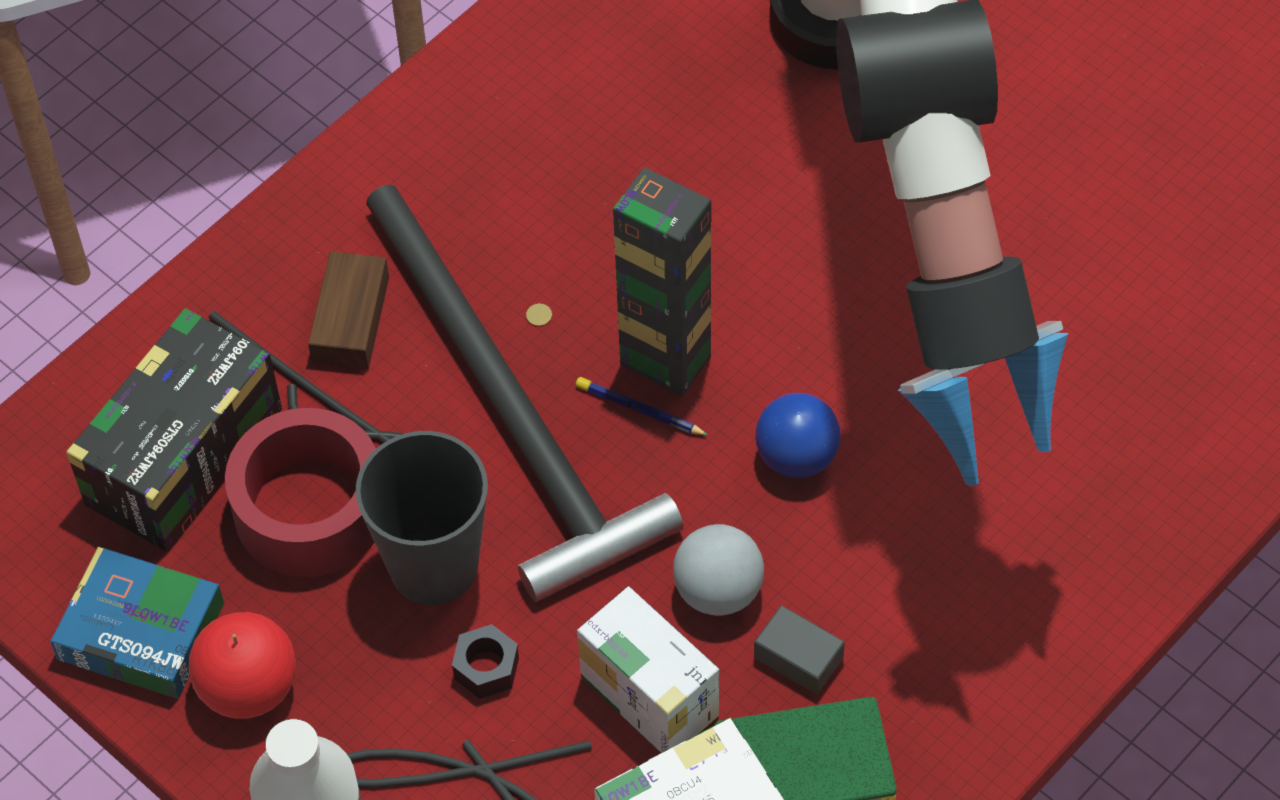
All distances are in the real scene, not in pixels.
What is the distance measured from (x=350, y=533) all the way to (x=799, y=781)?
0.337 m

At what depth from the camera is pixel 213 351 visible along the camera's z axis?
6.792 ft

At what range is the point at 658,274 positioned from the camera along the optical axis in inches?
79.39

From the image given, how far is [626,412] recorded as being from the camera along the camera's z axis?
6.968 ft

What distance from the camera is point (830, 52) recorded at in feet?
7.387

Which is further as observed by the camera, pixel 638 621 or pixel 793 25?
pixel 793 25

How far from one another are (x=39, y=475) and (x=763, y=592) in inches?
19.52

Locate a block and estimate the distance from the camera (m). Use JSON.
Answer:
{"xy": [799, 649], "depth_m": 2.000}

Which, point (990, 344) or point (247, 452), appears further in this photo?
point (247, 452)

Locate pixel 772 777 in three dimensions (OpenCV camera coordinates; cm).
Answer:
(8.3, 23.6, 195.4)

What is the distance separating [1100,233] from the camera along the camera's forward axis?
2.193 meters

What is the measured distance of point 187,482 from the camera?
6.720 feet

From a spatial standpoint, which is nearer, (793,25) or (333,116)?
(793,25)

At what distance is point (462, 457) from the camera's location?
2000 millimetres

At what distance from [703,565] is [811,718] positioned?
12.0 centimetres

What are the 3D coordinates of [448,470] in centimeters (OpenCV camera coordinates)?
(-12.4, 4.6, 202.1)

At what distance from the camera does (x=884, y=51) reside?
1792 mm

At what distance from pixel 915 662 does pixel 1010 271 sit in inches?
12.39
